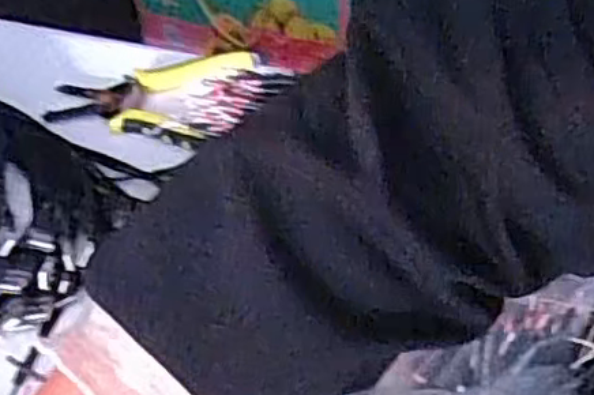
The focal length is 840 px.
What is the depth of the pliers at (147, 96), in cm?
64.6
